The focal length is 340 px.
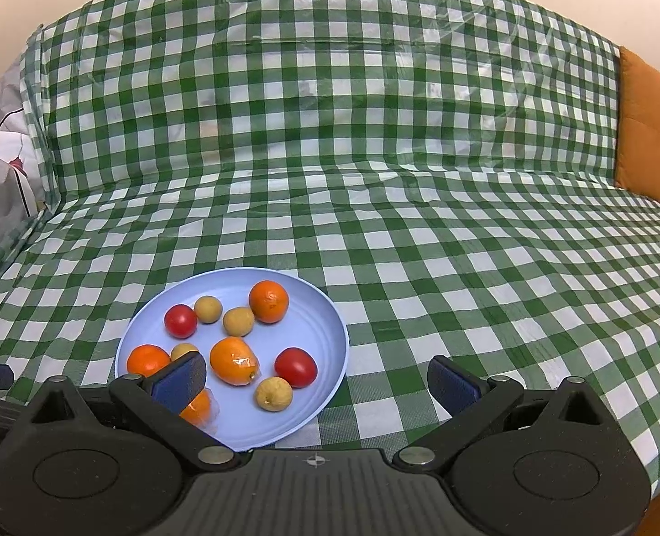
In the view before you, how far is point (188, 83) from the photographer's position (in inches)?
20.65

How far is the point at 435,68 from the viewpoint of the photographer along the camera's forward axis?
56.6 cm

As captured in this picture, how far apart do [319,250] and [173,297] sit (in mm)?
184

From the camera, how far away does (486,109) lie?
605 mm

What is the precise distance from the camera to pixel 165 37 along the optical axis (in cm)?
47.4

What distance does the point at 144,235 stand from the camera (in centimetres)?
44.8

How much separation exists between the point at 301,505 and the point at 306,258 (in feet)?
1.186

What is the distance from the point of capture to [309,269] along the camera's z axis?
383 mm

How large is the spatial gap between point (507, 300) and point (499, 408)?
0.310m

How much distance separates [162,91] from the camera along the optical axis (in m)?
0.521

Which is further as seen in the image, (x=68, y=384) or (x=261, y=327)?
(x=261, y=327)

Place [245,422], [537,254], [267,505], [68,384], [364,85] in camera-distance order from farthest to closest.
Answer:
1. [364,85]
2. [537,254]
3. [245,422]
4. [68,384]
5. [267,505]

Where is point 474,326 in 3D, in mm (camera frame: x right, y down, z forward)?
(143, 58, 307)

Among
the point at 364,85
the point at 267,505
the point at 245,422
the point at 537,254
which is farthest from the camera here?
the point at 364,85

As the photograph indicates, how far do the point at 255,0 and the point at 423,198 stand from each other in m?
0.497

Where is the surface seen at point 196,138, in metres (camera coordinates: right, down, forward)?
(-0.255, -0.250, 0.576)

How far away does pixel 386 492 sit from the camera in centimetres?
4.5

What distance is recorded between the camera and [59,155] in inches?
20.36

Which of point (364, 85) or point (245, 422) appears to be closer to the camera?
point (245, 422)

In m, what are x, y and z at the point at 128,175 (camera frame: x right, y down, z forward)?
(-0.412, -0.191, 0.578)

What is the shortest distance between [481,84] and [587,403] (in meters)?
0.721

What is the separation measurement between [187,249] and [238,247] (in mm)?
72

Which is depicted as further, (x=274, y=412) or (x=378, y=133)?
(x=378, y=133)
